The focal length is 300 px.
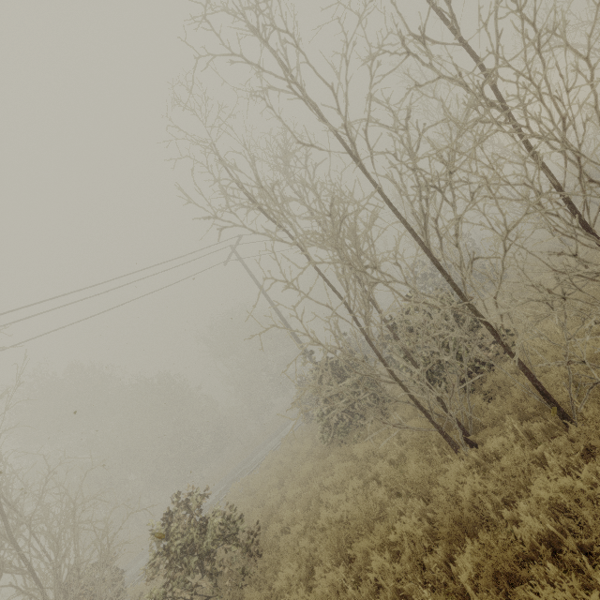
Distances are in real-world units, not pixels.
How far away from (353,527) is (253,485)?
1021 cm

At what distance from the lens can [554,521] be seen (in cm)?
373

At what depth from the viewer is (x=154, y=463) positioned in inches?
1121

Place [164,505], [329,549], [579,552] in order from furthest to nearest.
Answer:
[164,505] → [329,549] → [579,552]

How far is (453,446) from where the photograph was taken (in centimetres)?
652

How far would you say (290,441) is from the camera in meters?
19.2

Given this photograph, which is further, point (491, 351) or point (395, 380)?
point (491, 351)

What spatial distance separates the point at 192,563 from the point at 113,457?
2797 centimetres

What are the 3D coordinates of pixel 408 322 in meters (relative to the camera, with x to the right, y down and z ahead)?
(3.52, 0.72, 9.76)

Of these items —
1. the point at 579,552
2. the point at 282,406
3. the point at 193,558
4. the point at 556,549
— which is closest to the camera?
the point at 579,552

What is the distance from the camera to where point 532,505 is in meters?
4.04

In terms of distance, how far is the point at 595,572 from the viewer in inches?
115

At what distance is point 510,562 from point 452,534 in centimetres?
124

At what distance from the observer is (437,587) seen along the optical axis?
172 inches

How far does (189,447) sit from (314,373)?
23.2m

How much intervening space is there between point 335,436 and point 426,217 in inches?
418

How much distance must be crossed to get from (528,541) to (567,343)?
3243 millimetres

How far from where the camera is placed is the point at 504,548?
3.79 m

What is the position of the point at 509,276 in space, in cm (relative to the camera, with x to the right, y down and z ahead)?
(1291, -147, 1848)

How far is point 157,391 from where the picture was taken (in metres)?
33.1

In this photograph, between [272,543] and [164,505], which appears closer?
[272,543]

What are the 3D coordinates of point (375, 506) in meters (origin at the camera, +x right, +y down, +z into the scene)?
(1.60, 4.39, 6.37)

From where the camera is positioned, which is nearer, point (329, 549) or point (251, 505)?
point (329, 549)
